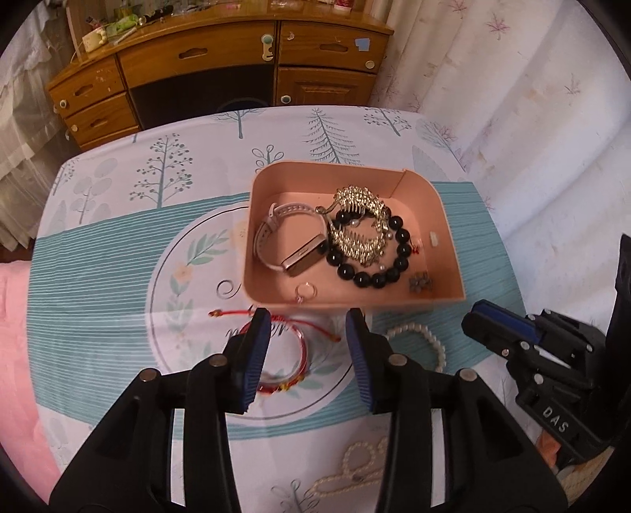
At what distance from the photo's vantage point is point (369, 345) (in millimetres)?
88

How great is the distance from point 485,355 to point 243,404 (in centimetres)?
26.5

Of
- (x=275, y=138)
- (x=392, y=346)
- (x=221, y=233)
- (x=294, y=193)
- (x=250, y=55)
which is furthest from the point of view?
(x=250, y=55)

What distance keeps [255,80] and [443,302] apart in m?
0.789

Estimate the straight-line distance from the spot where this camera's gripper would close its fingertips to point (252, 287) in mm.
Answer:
66

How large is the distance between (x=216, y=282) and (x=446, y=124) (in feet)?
1.938

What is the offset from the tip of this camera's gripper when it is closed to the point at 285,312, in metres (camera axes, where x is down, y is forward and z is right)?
(0.012, 0.049, -0.018)

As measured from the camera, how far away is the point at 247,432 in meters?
0.152

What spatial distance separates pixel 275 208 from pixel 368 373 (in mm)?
169

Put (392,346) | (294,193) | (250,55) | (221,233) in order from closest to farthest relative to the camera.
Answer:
1. (392,346)
2. (221,233)
3. (294,193)
4. (250,55)

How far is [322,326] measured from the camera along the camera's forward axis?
19.7cm

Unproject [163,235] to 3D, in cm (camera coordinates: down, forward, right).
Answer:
(-1.5, 21.1, -14.5)

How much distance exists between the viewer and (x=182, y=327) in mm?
180

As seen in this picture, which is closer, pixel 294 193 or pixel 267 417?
pixel 267 417

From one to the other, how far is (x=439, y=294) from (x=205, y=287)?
0.214 meters

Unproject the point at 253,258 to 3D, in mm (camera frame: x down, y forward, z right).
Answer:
(7, 198, -46)

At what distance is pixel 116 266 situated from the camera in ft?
0.625

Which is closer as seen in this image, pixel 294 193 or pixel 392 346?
pixel 392 346

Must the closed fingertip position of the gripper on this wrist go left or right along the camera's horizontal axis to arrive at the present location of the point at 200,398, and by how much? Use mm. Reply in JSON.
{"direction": "left", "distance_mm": 31}

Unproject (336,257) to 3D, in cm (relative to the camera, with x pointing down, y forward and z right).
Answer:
(0.6, 21.0, 2.3)

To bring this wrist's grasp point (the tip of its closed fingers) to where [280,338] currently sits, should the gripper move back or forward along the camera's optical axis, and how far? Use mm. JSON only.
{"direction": "forward", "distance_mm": 58}

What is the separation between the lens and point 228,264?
20.8cm

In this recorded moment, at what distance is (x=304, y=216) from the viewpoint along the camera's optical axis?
236 millimetres

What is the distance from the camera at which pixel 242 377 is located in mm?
69

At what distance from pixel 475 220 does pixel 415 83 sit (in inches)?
19.65

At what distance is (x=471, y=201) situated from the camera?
28.7 centimetres

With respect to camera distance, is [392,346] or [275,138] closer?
[392,346]
